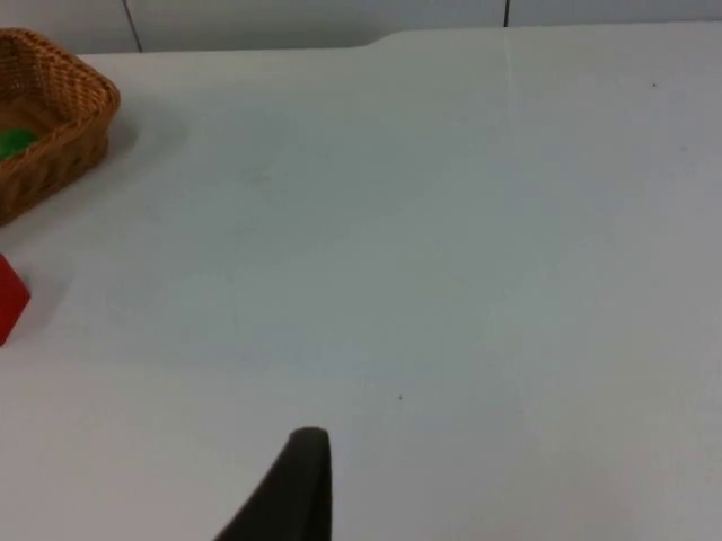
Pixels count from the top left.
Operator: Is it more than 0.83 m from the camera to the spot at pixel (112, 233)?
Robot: no
